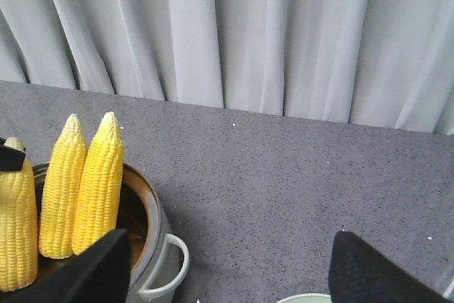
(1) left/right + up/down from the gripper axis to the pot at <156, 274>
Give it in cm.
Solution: 7.9 left / 17.2 down
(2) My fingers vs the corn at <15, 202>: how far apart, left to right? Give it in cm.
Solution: 22.3 left
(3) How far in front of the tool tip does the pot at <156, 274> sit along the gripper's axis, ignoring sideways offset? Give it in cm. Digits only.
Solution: 21.7
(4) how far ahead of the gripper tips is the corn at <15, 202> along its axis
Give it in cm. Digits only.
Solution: 24.3
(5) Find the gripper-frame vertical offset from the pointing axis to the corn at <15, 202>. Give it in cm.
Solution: 10.1 down
